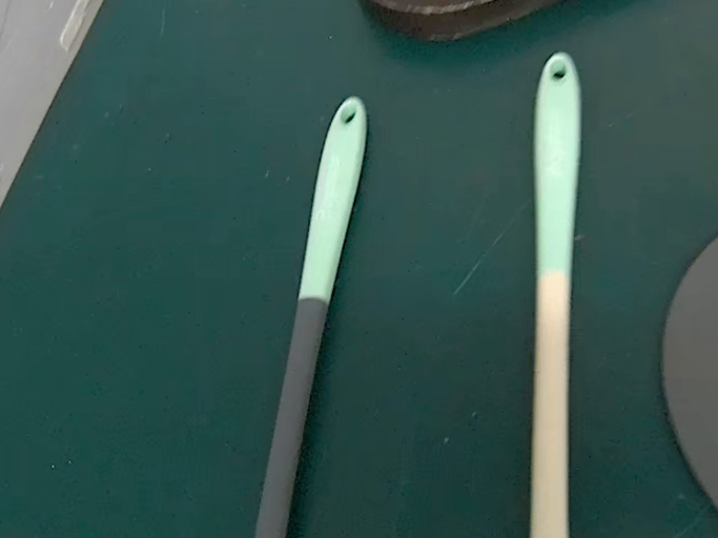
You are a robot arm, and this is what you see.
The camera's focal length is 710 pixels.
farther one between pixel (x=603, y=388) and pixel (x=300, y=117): Pixel (x=300, y=117).
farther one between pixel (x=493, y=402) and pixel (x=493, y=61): Pixel (x=493, y=61).
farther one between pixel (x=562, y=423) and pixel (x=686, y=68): Pixel (x=686, y=68).
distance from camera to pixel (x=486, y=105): 323 millimetres.
